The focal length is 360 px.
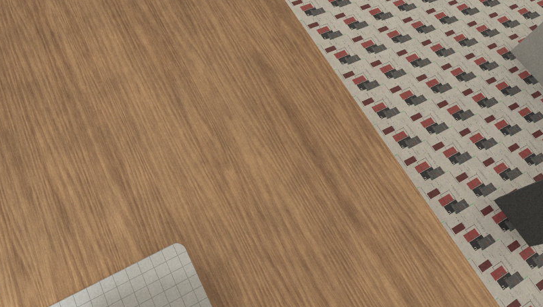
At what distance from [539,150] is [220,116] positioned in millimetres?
1831

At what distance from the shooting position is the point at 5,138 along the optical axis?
1.697ft

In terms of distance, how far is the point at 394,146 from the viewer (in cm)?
167.8

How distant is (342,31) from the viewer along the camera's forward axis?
6.320ft

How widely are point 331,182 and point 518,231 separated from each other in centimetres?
144.6

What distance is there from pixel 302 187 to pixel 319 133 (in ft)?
0.323

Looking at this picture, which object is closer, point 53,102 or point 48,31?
point 53,102

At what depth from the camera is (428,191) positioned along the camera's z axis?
63.28 inches

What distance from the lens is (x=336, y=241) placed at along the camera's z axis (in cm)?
51.6

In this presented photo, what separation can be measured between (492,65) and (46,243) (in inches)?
85.92

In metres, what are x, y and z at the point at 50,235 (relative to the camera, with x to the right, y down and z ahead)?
(-0.291, 0.108, 0.473)

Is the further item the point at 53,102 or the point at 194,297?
the point at 53,102

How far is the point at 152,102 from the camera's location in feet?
1.870

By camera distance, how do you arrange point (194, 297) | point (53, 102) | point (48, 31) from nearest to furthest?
point (194, 297) → point (53, 102) → point (48, 31)

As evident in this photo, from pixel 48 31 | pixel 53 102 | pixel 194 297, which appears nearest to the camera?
pixel 194 297

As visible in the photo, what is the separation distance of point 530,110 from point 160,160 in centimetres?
201.2

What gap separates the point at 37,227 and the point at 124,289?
5.73 inches

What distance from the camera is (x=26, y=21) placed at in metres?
0.602

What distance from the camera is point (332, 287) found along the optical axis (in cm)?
49.0

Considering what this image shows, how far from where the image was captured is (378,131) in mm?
1700

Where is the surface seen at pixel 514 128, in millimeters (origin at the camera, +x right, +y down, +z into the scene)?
(1207, -125, 1804)

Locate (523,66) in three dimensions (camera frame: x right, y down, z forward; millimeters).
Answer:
(1374, -476, 1980)
